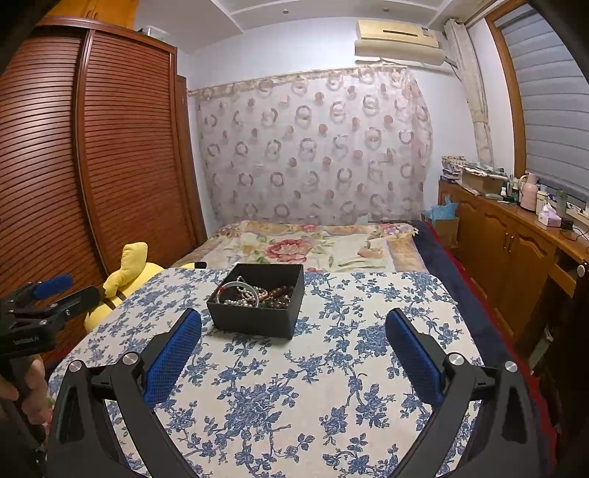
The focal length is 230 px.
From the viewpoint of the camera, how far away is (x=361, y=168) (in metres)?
1.971

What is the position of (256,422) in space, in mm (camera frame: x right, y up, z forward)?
(-40, -190, 190)

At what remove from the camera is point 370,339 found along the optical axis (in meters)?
0.292

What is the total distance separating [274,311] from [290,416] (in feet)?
0.458

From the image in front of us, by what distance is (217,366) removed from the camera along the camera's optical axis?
269 millimetres

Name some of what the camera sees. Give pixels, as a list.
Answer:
- pearl strand (244, 299)

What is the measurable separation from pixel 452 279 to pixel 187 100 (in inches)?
109.10

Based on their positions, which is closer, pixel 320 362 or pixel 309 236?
pixel 320 362

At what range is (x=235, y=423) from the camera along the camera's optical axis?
189 millimetres

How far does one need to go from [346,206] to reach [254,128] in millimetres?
1187

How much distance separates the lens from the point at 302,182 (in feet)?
6.947

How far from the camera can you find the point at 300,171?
2077mm

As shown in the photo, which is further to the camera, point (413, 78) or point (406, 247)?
point (413, 78)

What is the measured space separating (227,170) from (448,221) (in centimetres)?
212.1

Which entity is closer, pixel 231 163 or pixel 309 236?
pixel 309 236

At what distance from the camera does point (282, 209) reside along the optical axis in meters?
2.262

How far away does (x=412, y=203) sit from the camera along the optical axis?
77.34 inches

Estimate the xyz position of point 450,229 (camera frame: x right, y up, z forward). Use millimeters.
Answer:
(1278, 155, 1523)
